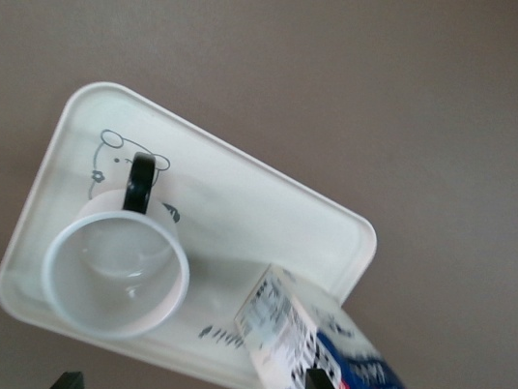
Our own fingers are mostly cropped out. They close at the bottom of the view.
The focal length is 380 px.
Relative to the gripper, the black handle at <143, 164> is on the left.
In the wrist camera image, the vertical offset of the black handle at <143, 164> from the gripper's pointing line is 10.3 cm up.
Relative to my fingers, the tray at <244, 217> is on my right.
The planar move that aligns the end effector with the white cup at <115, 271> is 8.7 cm to the left and 1.4 cm up.
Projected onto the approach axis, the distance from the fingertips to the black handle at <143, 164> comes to 10.9 cm.
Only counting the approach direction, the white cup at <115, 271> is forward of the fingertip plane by 18.3 cm.
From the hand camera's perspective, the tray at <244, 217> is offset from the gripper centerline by 6.3 cm up.
